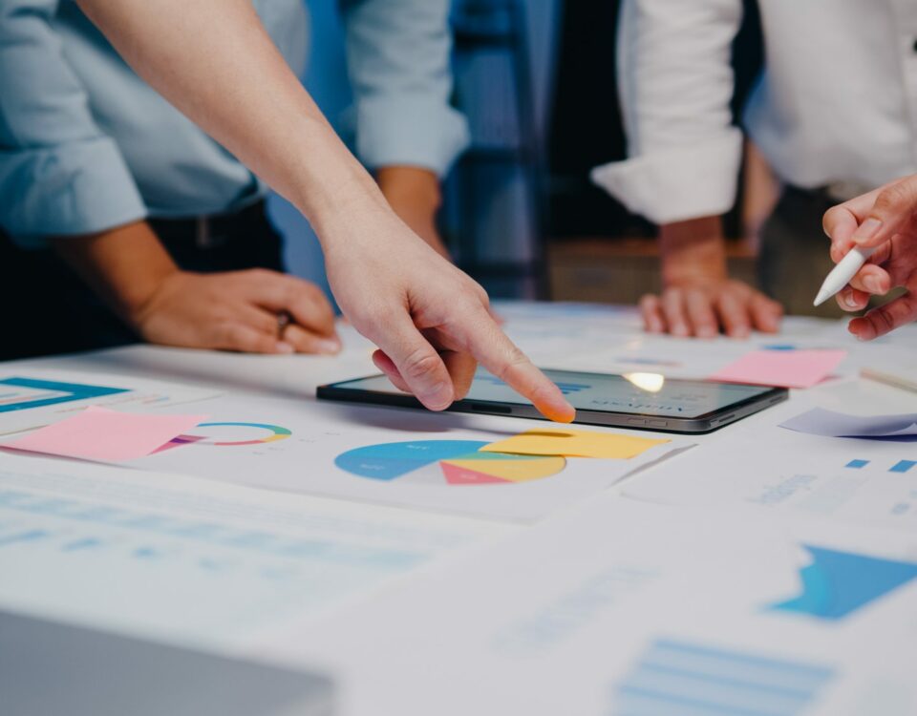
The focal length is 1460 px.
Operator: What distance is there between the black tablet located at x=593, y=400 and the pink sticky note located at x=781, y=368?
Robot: Around 6.9 inches.
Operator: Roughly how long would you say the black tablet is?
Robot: Around 9.6 inches.
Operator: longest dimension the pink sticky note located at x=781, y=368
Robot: Around 3.2 inches.
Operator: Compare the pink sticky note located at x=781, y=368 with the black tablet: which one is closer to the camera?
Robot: The black tablet.
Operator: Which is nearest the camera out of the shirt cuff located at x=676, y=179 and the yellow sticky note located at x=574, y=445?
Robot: The yellow sticky note.
